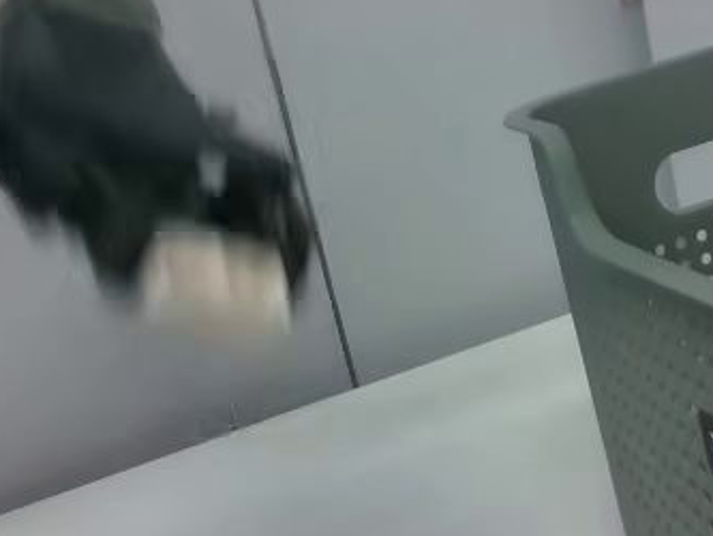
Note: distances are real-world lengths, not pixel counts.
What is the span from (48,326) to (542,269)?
0.342m

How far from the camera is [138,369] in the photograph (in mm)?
860

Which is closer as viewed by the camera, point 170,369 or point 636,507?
point 636,507

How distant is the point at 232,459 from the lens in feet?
2.606

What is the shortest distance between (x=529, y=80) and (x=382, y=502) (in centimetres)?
33.7

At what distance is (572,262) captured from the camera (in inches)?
19.21

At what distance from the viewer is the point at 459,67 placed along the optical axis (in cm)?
87.1

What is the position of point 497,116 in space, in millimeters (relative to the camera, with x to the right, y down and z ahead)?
(96, -103, 884)

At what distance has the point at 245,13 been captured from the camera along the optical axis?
2.741ft

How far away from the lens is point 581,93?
529mm

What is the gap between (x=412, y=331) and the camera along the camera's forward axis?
906mm

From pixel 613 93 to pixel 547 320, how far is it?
1.333ft

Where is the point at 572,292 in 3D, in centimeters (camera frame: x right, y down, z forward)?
(8.3, 0.9, 50.0)

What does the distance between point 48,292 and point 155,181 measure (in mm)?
417

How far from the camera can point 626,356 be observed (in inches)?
18.24

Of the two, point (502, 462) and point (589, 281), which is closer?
point (589, 281)

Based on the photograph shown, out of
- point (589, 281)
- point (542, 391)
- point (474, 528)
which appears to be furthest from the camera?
point (542, 391)

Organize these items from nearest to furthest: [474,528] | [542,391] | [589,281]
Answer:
[589,281], [474,528], [542,391]

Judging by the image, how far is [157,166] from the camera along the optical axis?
44.1cm

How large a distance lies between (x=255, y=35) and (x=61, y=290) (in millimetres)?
208

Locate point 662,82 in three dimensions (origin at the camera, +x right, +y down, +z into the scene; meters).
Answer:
(0.127, -0.077, 0.542)

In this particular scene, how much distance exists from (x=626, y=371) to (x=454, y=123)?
434 millimetres

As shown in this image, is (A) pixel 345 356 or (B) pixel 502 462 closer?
(B) pixel 502 462
